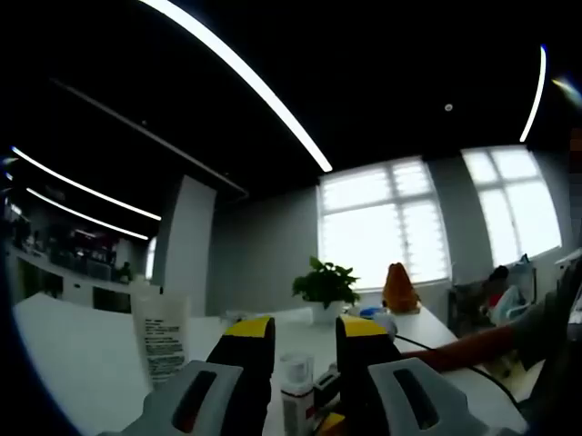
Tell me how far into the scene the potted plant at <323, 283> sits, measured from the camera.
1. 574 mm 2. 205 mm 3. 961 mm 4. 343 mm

3. 961 mm

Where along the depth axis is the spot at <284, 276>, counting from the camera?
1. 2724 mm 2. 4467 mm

1. 2724 mm

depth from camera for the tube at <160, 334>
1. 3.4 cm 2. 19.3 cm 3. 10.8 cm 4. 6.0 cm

3. 10.8 cm

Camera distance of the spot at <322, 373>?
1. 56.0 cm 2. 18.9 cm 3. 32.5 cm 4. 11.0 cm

3. 32.5 cm

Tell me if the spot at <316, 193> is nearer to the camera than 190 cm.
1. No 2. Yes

1. No

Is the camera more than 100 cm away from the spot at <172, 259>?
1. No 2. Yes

2. Yes

